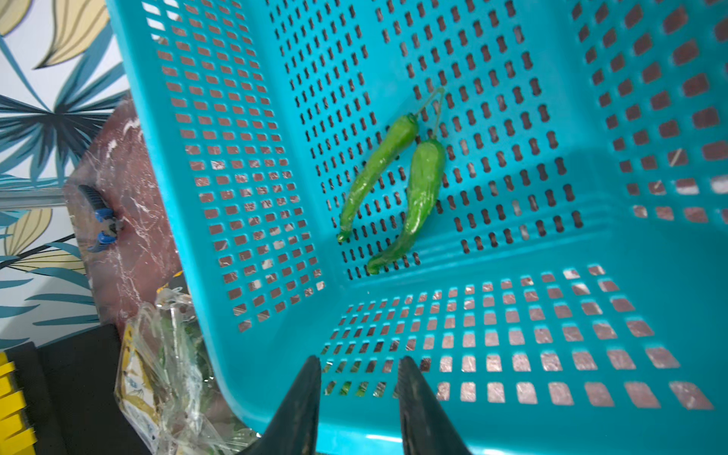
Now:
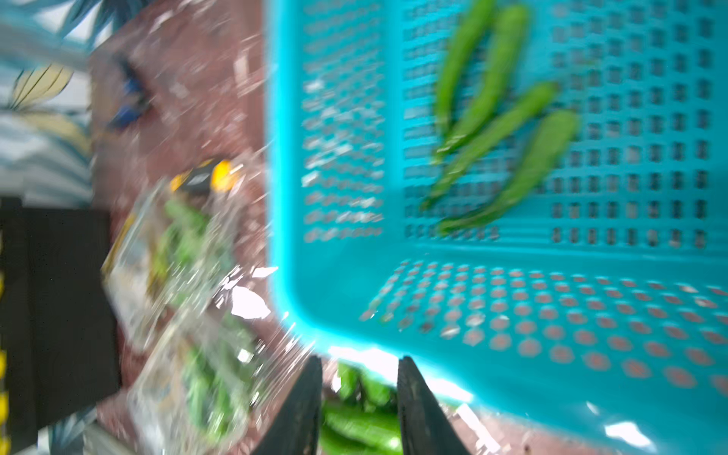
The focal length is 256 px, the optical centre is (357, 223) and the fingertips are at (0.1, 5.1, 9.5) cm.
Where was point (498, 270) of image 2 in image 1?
[425, 294]
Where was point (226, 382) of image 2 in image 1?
out of view
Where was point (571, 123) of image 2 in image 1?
[434, 150]
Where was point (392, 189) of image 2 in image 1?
[324, 240]
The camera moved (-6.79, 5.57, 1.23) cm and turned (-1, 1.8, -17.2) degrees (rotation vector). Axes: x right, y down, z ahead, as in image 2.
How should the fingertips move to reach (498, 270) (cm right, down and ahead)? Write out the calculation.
Match in image 1: (425, 294)
Lens distortion: small
Without the rotation = (425, 294) rotated by (1, -1.8, 17.2) degrees = (393, 304)
Parallax in x = 393 - 498 = -105 px
Pixels from centre = 393 - 357 = 36 px
Depth = (focal length * move right - pixels from centre * move ahead) / parallax = (256 * (-6.79) - 36 * 1.23) / (-105) = (-1738.24 - 44.28) / (-105) = -1782.52 / (-105) = 17.0 cm
Right of the camera: about 9.4 cm
Down from the camera: about 2.9 cm
Offset = (right, down, depth) - fingertips = (9.4, 2.9, 17.0) - (0.1, 5.1, 9.5) = (9.3, -2.2, 7.5) cm
Would closing now pinch that exact spot? no
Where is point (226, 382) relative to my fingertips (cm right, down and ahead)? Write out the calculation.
Match in image 1: out of view, so can't triangulate
Depth: about 25.7 cm
Right of the camera: about -13.2 cm
Down from the camera: about 14.9 cm
Offset = (right, down, depth) - fingertips = (-13.2, 14.9, 25.7) - (0.1, 5.1, 9.5) = (-13.3, 9.8, 16.2) cm
Would closing now pinch that exact spot? no
